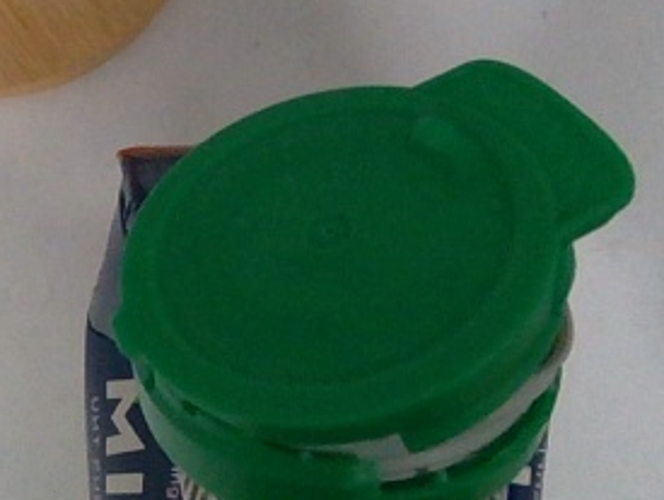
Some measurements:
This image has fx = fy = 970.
Query: Checking: how far is the surface at (196, 365) from my camera right now? [cm] A rough figure will do. Tell me briefly.
Result: Maybe 6 centimeters.
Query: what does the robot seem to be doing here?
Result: it looks like it's getting close to a carton from above, maybe to open it or pick it up.
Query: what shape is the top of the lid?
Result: it's round with a tab sticking out on one side.
Query: Tell me how far into the scene the green cap at (358, 254) sits, measured from the camera. [cm] A rough figure will do. Tell me briefly.
Result: Roughly 6 centimeters from the viewpoint.
Query: How far away does the surface at (211, 170) sit from the point where this was shot? [cm] A rough figure will do. Tell me briefly.
Result: About 7 centimeters.
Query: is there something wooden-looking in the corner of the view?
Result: yes, at the top left
